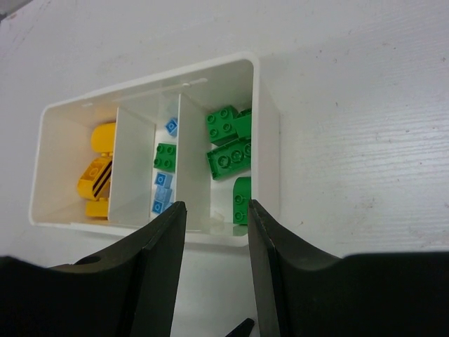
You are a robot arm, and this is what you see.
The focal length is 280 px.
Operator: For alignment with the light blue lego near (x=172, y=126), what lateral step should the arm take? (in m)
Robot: left 0.058 m
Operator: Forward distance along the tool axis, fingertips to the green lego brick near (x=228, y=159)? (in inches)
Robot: 4.3 in
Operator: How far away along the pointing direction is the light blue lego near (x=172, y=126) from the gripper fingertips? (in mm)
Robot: 173 mm
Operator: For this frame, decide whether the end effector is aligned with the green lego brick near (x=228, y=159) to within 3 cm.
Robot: nope
